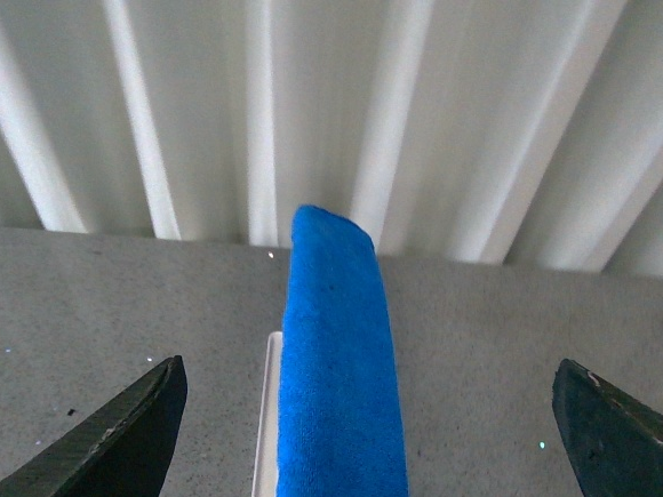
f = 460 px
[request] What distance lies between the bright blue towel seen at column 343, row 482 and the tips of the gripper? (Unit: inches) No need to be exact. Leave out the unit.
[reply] 8
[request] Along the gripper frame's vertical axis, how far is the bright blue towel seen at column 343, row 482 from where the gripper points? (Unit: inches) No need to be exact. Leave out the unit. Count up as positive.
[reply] -7
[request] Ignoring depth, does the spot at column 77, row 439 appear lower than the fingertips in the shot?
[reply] yes
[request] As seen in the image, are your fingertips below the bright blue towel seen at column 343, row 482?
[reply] no
